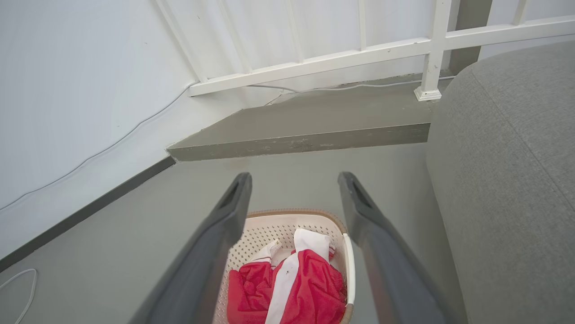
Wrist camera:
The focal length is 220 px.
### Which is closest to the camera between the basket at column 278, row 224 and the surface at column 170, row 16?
The basket at column 278, row 224

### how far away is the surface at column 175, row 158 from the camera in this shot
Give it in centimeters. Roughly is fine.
95 cm

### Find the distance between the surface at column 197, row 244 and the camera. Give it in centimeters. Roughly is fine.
7 cm

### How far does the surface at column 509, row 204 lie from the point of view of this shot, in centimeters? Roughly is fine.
22 cm

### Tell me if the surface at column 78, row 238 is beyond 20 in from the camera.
Yes

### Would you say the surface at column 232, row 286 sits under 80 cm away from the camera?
Yes

